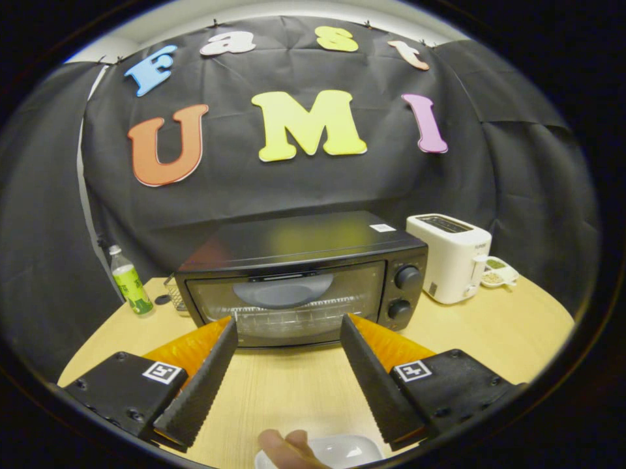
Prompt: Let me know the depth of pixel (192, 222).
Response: 57 cm

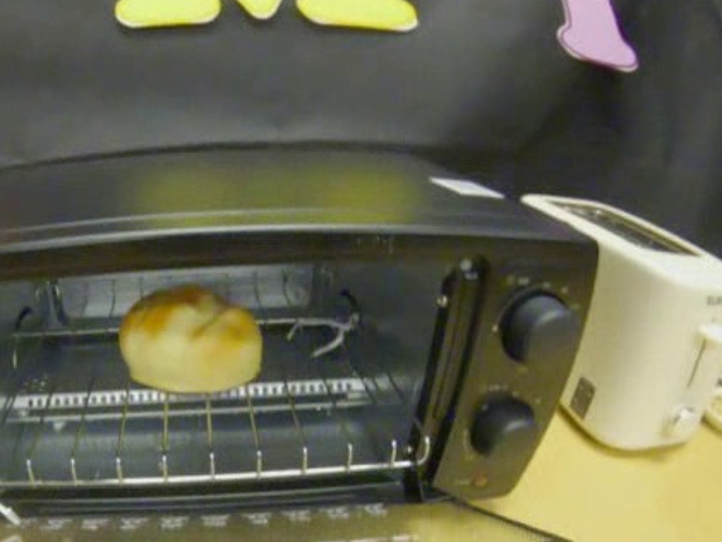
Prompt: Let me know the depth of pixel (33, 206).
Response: 24 cm

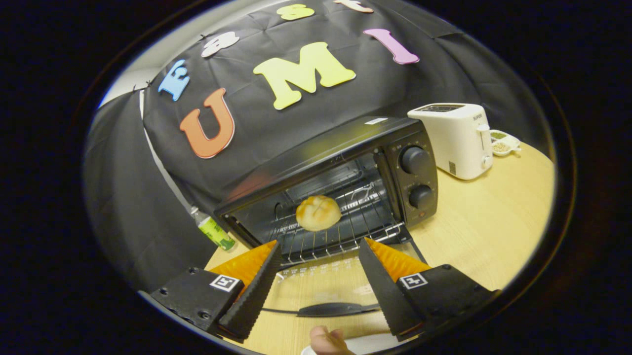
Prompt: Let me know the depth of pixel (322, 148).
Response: 21 cm

